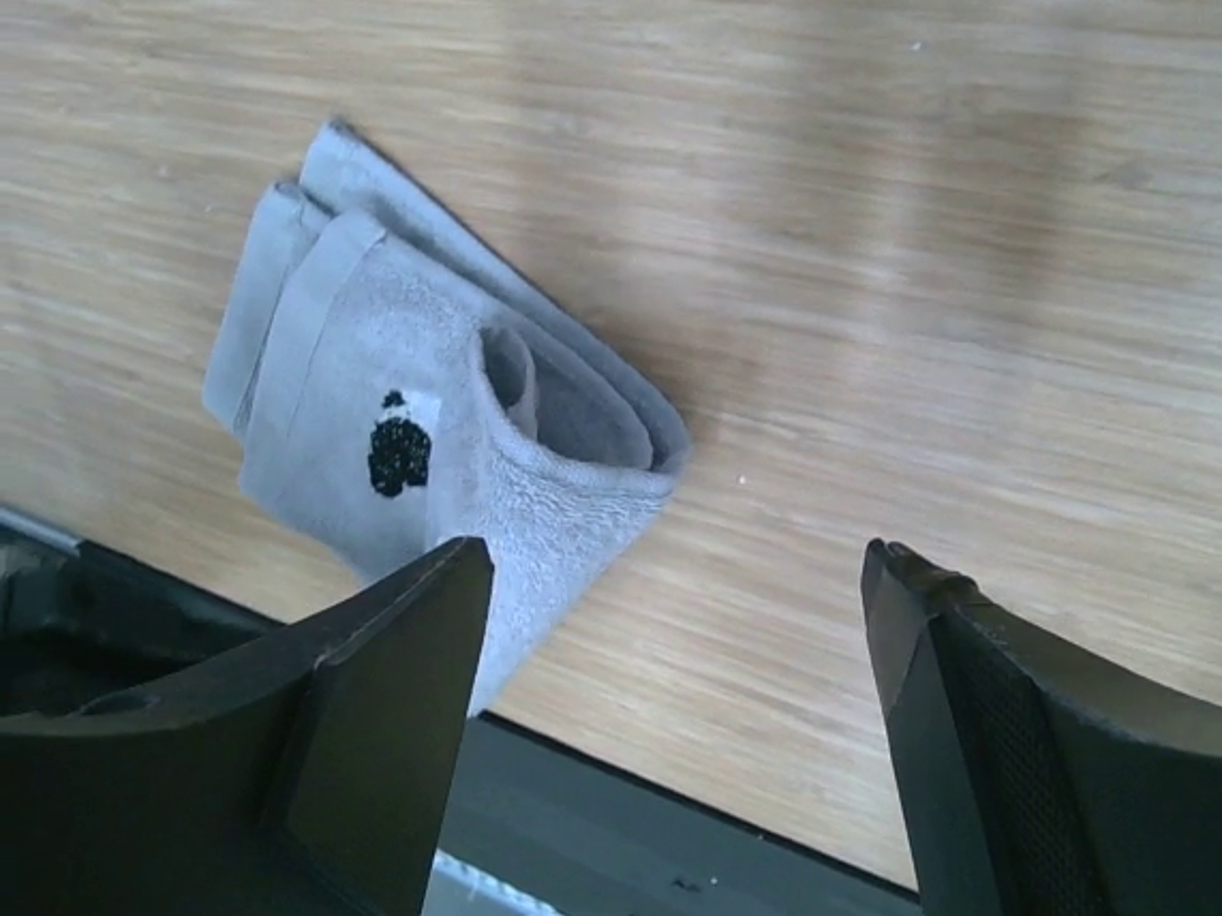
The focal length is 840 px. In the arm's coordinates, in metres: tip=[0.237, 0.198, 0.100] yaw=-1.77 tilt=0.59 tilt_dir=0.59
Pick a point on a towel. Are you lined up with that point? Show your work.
Towel: pixel (411, 399)
Going straight down, the gripper lands at: (821, 383)
Error right in the picture ~ -0.125 m
Error up in the picture ~ -0.021 m
Picture right, in the arm's axes = (cos(yaw), sin(yaw)) = (cos(-1.77), sin(-1.77)) = (-0.198, -0.980)
Picture up, in the arm's axes = (-sin(yaw), cos(yaw)) = (0.980, -0.198)
Move = error right * picture right + error up * picture up = -0.125 * (-0.198, -0.980) + (-0.021) * (0.980, -0.198) = (0.004, 0.127) m
Goal = tip + move = (0.237, 0.198) + (0.004, 0.127) = (0.241, 0.325) m
Length of the move = sqrt(0.004**2 + 0.127**2) = 0.127 m
Lined up (within 0.02 m)? 0.127 >= 0.02, so no
